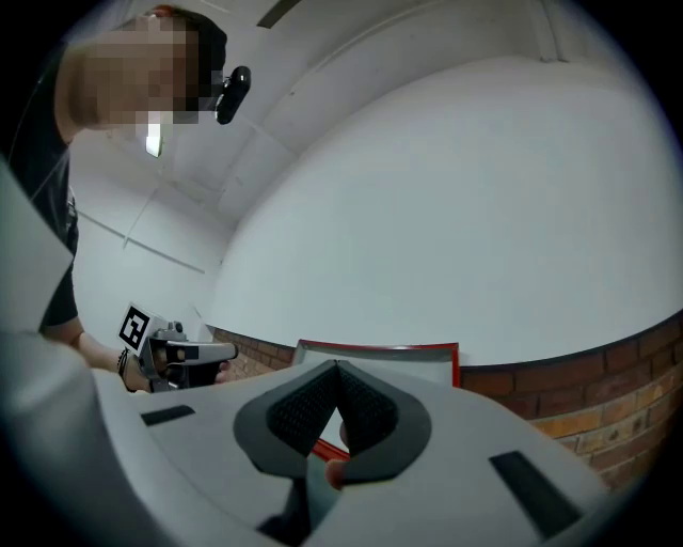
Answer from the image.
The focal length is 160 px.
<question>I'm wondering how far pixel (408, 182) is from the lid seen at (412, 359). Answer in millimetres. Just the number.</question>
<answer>444</answer>
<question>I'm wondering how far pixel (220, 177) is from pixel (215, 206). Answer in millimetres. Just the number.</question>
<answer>650</answer>
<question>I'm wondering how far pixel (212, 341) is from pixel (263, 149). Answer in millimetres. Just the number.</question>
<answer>2361</answer>
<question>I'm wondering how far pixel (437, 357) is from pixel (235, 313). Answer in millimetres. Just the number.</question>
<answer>1110</answer>
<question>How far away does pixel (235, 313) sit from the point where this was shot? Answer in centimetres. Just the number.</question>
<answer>93.0</answer>
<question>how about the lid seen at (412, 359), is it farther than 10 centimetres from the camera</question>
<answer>yes</answer>
